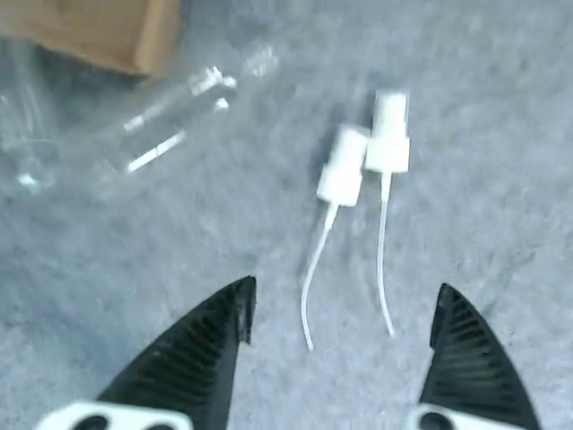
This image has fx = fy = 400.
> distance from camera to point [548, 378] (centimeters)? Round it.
28 cm
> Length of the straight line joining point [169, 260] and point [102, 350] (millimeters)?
77 mm
